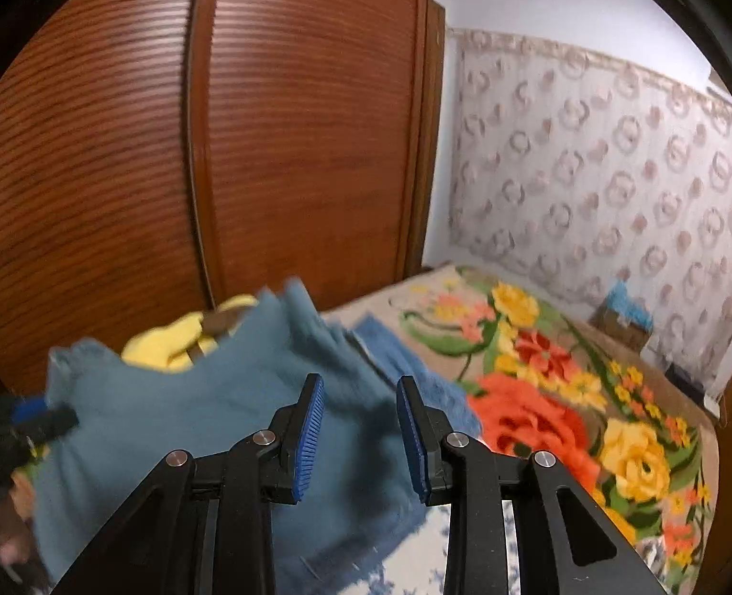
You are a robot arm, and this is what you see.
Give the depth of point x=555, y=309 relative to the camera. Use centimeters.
About 99.8 centimeters.
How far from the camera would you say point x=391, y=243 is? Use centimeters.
About 106.5 centimeters from the camera.
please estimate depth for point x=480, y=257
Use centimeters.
It's 190.5 centimeters away.
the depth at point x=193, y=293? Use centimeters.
I'd say 65.3 centimeters.
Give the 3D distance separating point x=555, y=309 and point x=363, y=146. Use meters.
Roughly 0.923 meters in a straight line.
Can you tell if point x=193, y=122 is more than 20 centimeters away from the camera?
yes
